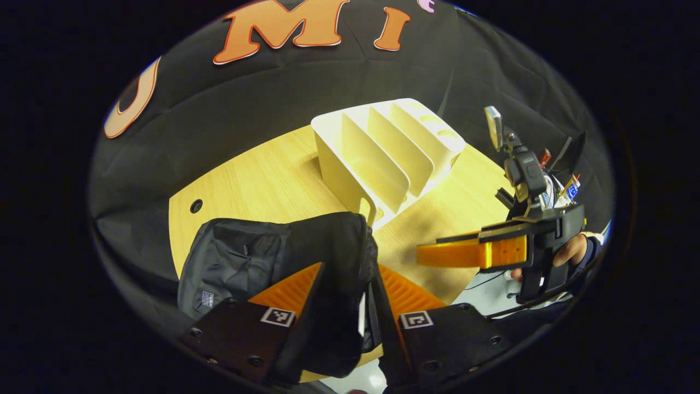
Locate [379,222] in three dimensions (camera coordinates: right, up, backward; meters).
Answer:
(0.072, -0.056, -0.395)

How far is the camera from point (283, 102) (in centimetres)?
45.2

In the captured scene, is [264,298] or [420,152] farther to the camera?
[420,152]

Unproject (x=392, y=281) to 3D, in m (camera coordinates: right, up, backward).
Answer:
(0.028, -0.058, -0.097)

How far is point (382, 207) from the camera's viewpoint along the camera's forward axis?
41.7 centimetres

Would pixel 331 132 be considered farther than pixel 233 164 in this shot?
No

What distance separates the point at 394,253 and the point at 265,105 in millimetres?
589

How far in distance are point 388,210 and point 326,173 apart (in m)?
0.18

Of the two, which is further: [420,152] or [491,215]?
[491,215]

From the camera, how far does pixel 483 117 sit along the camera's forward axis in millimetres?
755

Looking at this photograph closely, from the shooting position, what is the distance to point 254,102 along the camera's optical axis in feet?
1.26

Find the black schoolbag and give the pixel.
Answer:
[262, 257]

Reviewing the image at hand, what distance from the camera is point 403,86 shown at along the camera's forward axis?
661 mm

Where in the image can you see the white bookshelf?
(388, 153)

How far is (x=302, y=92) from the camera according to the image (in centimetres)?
45.8

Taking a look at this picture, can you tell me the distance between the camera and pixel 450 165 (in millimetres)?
459

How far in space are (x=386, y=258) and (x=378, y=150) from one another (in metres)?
0.26

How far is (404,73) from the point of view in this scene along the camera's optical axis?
23.01 inches

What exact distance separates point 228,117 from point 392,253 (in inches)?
23.97
